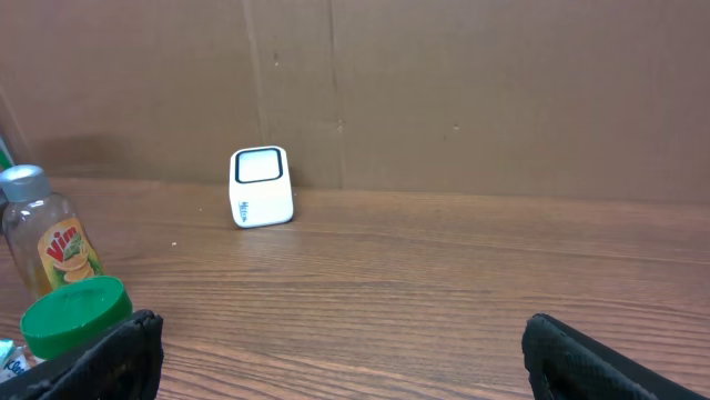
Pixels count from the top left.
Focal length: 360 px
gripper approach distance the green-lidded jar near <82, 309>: 13.5 cm
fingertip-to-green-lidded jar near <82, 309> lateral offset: 20.2 cm to the left
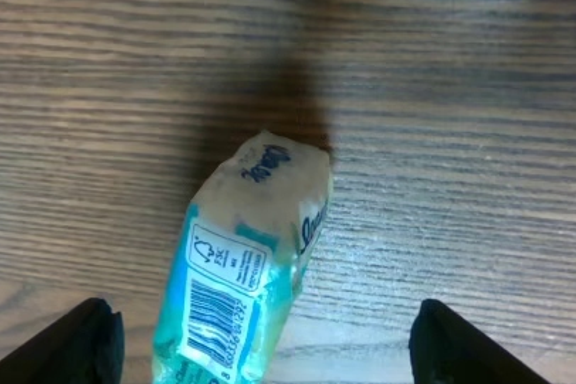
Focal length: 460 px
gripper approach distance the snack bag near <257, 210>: 1.3 cm
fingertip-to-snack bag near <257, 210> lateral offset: 0.2 cm to the right
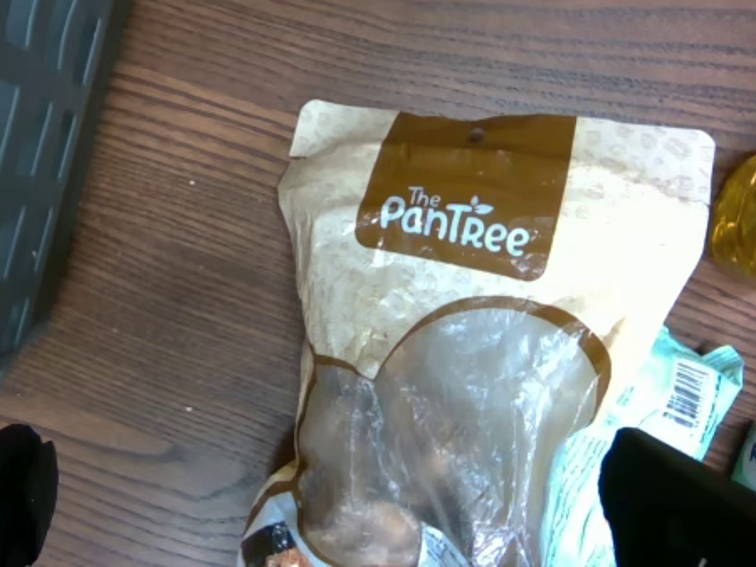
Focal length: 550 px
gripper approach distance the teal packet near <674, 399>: 10.0 cm
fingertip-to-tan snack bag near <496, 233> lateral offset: 6.7 cm to the right
